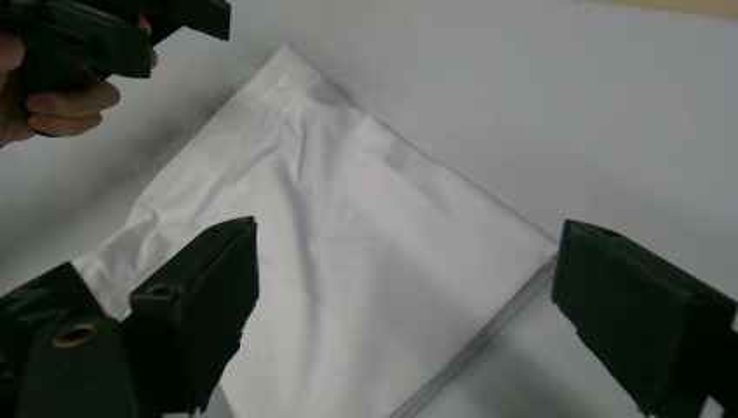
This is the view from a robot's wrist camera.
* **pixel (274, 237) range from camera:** 20.7 centimeters
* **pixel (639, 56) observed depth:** 20.0 centimeters
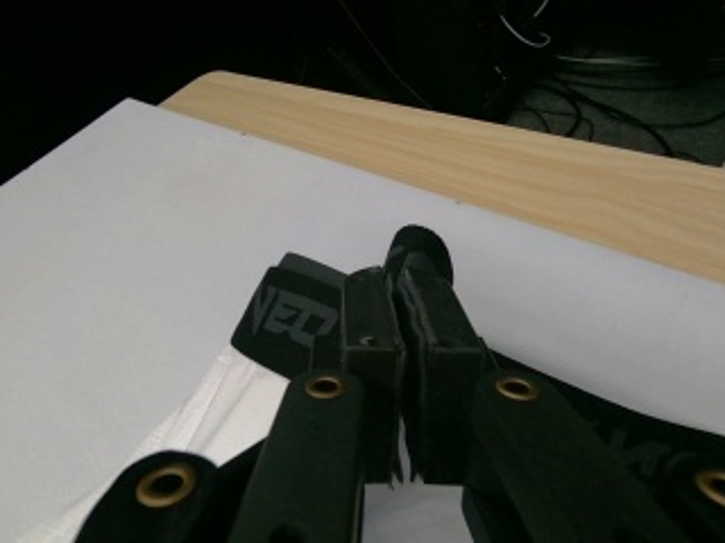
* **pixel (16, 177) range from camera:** 44.8 centimeters
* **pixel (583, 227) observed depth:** 27.1 centimeters
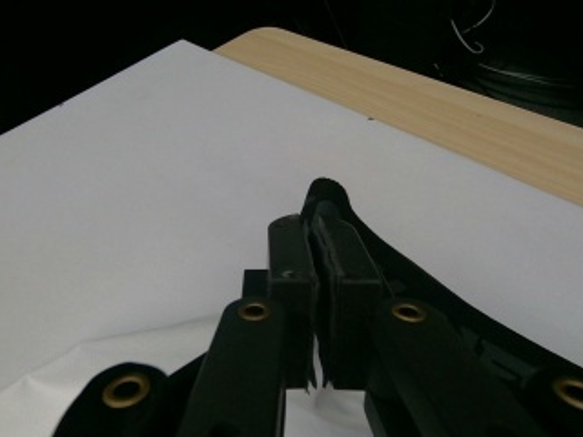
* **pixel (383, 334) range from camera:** 6.7 centimeters
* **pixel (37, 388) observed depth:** 15.6 centimeters
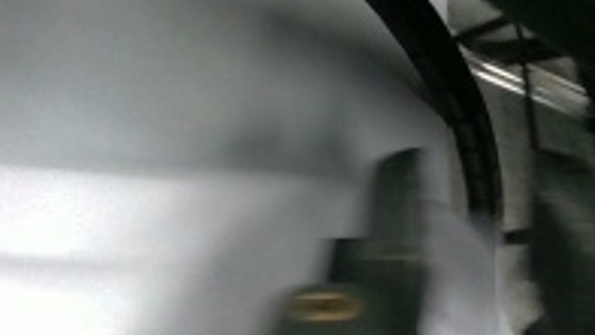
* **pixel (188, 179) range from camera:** 12.7 centimeters
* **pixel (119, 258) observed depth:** 11.2 centimeters
